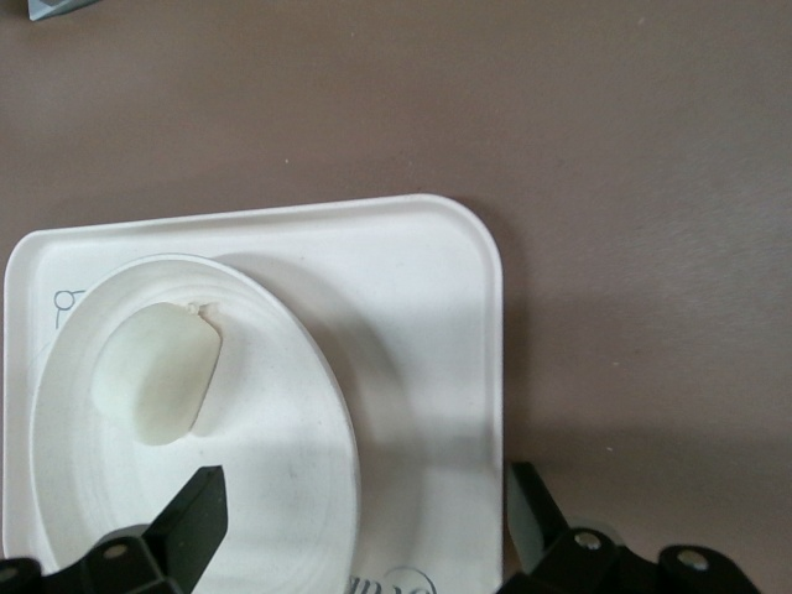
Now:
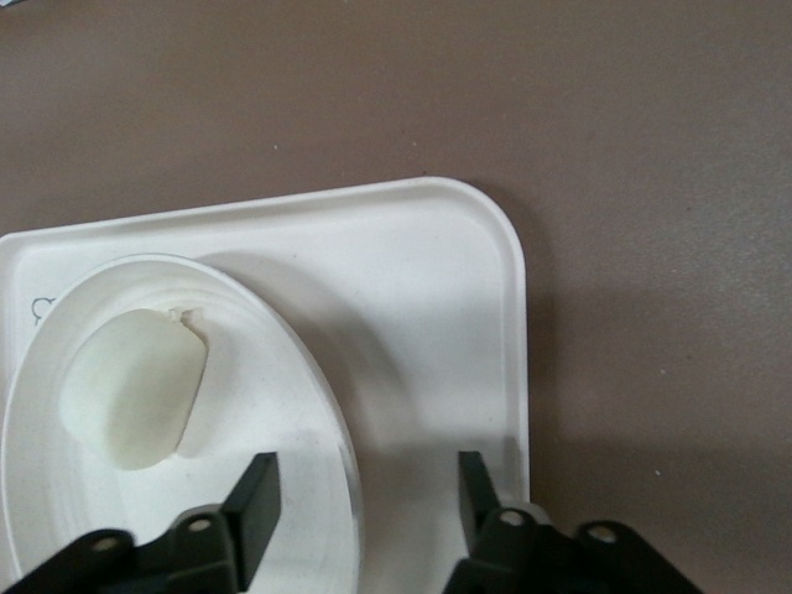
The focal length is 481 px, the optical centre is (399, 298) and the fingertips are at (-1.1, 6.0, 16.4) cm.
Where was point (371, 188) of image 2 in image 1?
[372, 202]
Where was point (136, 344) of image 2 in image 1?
[160, 334]
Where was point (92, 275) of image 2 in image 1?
[118, 272]
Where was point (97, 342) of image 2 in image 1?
[125, 331]
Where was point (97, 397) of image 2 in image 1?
[127, 379]
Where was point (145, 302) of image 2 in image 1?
[165, 296]
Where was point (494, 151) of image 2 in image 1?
[479, 173]
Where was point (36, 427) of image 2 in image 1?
[61, 408]
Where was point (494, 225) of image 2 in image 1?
[477, 237]
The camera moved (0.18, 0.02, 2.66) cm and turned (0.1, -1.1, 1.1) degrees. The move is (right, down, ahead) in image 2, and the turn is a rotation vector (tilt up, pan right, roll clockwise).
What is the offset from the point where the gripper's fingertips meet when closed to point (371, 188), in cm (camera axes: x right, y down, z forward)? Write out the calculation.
Same point in image 1: (372, 202)
Lens distortion: small
Without the rotation = (372, 202) rotated by (-0.1, 1.1, -1.1) degrees = (379, 203)
Parallax in y = 203 - 188 = 15 px
Pixels from centre = 203 - 298 = -95 px
Depth = (focal length · move down - pixels from centre · move ahead) / parallax = (481 · 0.02 - (-95) · 2.66) / 15 = (9.62 - (-252.7)) / 15 = 262.32 / 15 = 17.5 cm
Right of the camera = (x - centre x) · depth / focal length = (371 - 399) · 17.5 / 481 = -1.0 cm
Down from the camera = (y - centre y) · depth / focal length = (188 - 298) · 17.5 / 481 = -4.0 cm
From the fingertips = (right, down, depth) - fingertips = (-1.0, -4.0, 17.5) - (-1.1, 6.0, 16.4) = (0.1, -10.0, 1.1) cm
Between the fingers? no
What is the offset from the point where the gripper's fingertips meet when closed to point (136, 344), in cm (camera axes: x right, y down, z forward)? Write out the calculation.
Same point in image 1: (160, 334)
Lens distortion: small
Without the rotation = (160, 334) rotated by (-0.1, 1.1, -1.1) degrees = (172, 339)
Parallax in x = 172 - 136 = 36 px
Pixels from centre = 172 - 399 = -227 px
Depth = (focal length · move right - pixels from centre · move ahead) / parallax = (481 · 0.18 - (-227) · 2.66) / 36 = (86.58 - (-603.82)) / 36 = 690.4 / 36 = 19.2 cm
Right of the camera = (x - centre x) · depth / focal length = (136 - 399) · 19.2 / 481 = -10.5 cm
Down from the camera = (y - centre y) · depth / focal length = (344 - 298) · 19.2 / 481 = 1.8 cm
From the fingertips = (right, down, depth) - fingertips = (-10.5, 1.8, 19.2) - (-1.1, 6.0, 16.4) = (-9.4, -4.2, 2.8) cm
Between the fingers? no
